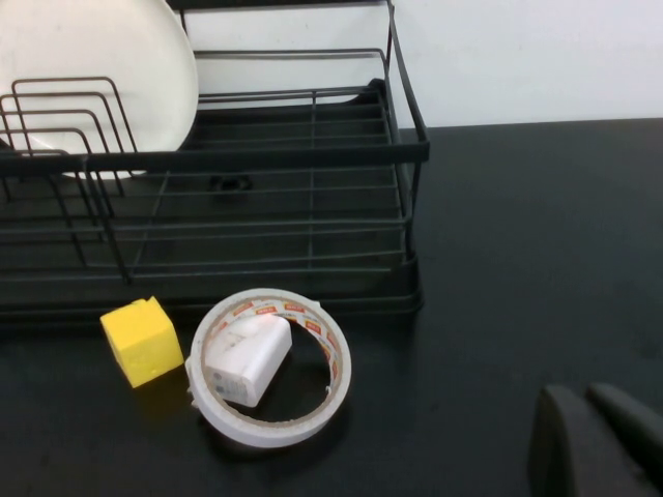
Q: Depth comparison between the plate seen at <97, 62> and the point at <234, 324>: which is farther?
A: plate seen at <97, 62>
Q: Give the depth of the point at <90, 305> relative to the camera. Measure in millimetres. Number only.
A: 437
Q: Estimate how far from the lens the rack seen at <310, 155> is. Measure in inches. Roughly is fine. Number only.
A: 14
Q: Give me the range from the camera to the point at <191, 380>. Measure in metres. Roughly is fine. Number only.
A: 0.35
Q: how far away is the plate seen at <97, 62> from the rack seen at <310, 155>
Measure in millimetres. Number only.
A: 257
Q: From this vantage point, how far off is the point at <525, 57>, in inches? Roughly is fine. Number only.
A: 24
